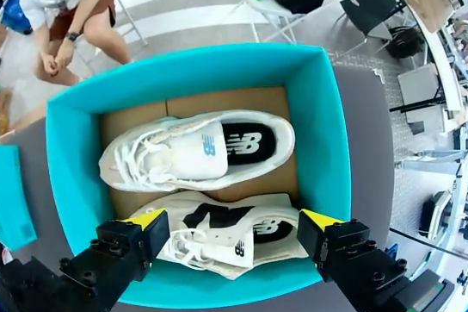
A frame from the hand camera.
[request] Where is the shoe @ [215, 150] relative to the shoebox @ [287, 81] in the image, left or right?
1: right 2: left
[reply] 2: left
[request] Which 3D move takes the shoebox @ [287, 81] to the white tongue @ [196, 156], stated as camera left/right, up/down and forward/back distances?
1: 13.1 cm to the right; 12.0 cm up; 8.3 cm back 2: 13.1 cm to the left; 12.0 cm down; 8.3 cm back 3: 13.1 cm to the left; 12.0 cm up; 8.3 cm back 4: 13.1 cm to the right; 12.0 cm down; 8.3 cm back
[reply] 2: 13.1 cm to the left; 12.0 cm down; 8.3 cm back
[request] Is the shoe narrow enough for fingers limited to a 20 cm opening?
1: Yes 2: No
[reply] 1: Yes
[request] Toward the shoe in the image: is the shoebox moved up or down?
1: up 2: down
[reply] 2: down
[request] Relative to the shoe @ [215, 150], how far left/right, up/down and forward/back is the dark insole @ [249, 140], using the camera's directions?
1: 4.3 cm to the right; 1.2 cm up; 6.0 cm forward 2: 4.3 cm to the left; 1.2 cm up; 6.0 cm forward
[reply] 1: 4.3 cm to the right; 1.2 cm up; 6.0 cm forward
